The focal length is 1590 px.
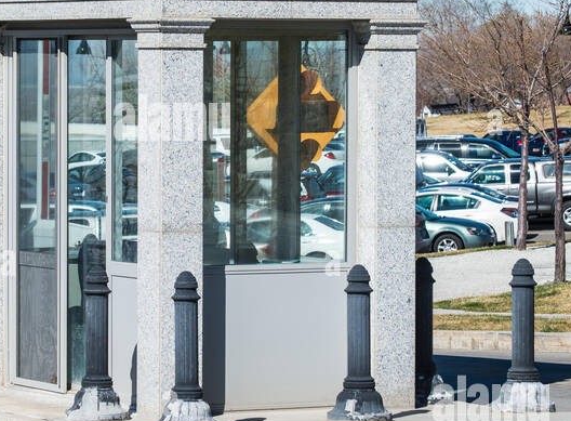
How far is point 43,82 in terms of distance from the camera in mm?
13189

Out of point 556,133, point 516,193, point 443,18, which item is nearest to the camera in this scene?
point 556,133

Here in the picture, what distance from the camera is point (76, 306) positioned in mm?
13181

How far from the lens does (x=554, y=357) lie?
18226 mm

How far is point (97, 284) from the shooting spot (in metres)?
12.0

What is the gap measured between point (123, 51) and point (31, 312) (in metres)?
2.45

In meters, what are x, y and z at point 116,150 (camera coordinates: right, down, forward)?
(-1.35, -0.48, 12.67)

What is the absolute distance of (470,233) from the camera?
113 ft

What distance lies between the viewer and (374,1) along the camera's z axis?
40.5ft

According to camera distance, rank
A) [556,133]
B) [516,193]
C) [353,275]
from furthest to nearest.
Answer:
[516,193]
[556,133]
[353,275]

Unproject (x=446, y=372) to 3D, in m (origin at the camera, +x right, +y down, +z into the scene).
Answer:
(1.51, 1.53, 15.23)

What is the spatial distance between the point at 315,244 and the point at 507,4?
80.6 feet

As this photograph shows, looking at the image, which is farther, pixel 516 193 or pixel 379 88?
pixel 516 193

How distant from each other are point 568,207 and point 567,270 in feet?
33.8

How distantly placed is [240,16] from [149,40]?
0.71 metres

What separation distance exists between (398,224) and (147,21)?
8.39ft

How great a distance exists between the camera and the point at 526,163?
3257cm

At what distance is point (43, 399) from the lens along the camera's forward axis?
518 inches

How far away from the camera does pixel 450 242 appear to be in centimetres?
3484

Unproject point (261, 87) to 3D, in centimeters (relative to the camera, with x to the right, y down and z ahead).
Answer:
(-19, -97, 1248)

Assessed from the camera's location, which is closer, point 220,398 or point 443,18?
point 220,398

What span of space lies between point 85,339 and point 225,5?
2786mm
